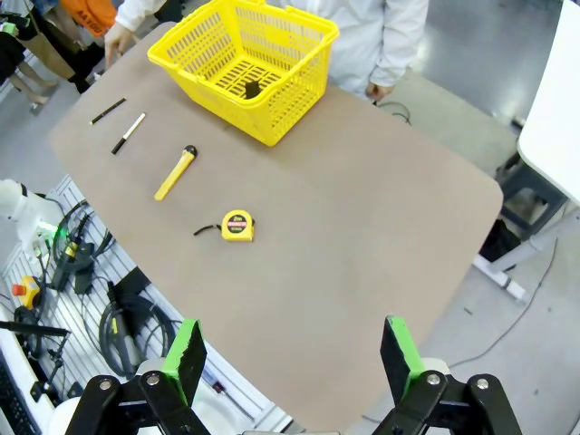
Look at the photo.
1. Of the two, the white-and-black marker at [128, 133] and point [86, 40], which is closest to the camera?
The white-and-black marker at [128, 133], I think.
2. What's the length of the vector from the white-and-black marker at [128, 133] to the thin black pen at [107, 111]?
Close to 16cm.
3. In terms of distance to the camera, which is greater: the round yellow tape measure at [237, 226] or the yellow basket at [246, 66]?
That's the yellow basket.
